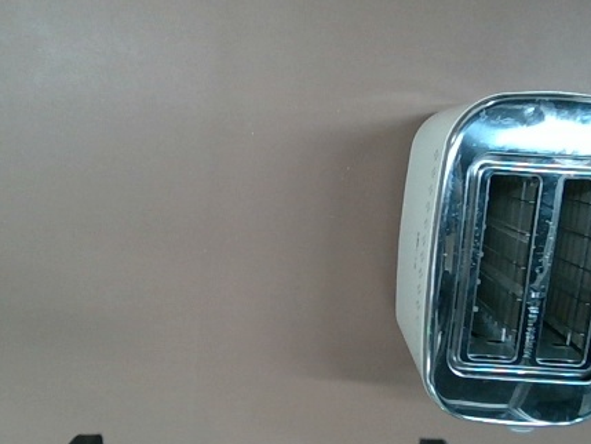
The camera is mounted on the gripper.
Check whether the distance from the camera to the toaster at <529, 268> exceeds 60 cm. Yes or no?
No.

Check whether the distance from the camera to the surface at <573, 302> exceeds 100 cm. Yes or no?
No.

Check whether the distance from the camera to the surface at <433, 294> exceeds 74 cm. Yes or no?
No.

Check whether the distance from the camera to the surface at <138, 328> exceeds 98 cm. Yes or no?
No.

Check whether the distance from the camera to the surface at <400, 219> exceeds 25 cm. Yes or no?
Yes.

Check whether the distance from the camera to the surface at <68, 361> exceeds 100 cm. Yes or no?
No.

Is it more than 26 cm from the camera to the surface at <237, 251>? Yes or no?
Yes.

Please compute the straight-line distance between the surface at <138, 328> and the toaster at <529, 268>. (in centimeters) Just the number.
41.1

